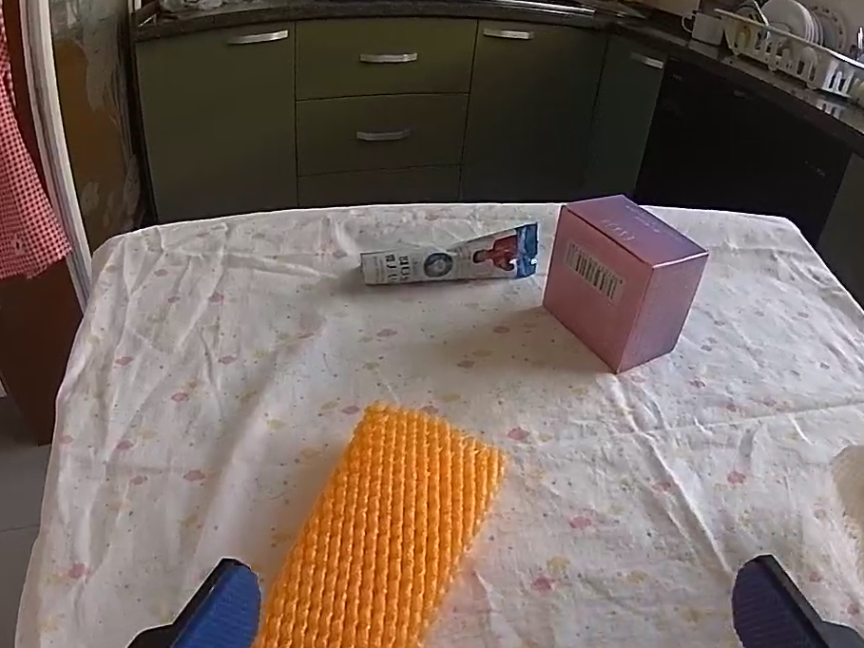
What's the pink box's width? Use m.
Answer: 0.095 meters
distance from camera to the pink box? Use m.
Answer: 0.313 meters
